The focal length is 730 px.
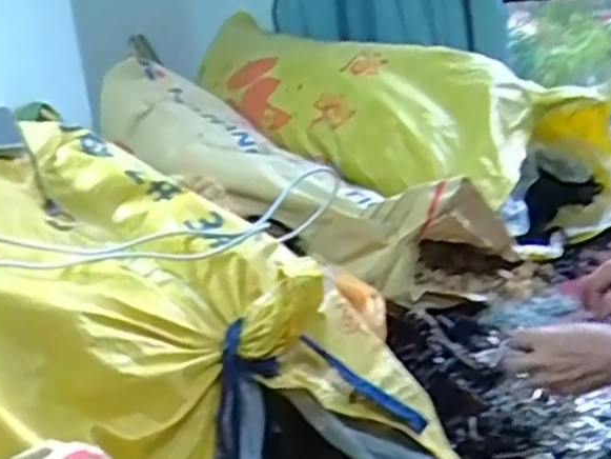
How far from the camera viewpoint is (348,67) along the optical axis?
1.385 meters

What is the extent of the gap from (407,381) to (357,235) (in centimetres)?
33.9

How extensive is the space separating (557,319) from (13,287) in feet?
2.683

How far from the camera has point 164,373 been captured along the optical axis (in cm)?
49.4

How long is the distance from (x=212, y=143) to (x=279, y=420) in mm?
616

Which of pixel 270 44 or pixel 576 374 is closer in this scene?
pixel 576 374

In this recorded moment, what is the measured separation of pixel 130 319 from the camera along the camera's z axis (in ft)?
1.654

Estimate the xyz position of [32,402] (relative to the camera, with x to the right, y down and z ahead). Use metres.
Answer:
(-0.177, 0.112, 0.465)

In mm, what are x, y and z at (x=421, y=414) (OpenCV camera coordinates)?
(101, 161, 639)

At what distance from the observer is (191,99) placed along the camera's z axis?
1.333 meters

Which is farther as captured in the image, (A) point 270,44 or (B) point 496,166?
(A) point 270,44

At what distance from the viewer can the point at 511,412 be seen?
788mm

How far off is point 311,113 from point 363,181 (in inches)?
7.77

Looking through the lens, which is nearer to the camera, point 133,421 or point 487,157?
point 133,421

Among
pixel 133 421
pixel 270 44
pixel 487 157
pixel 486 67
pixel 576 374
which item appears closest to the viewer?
pixel 133 421

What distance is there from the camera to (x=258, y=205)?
1.010 meters

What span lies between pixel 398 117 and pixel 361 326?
68.3 cm

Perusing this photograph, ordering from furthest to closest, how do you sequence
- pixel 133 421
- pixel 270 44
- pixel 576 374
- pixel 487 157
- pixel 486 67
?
pixel 270 44 → pixel 486 67 → pixel 487 157 → pixel 576 374 → pixel 133 421

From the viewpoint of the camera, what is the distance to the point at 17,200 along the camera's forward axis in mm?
606

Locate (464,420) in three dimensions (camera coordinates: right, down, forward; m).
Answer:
(0.165, 0.199, 0.767)

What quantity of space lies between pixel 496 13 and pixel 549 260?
2.282ft

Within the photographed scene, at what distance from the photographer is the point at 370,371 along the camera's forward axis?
62.9cm

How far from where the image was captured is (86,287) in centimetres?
51.7
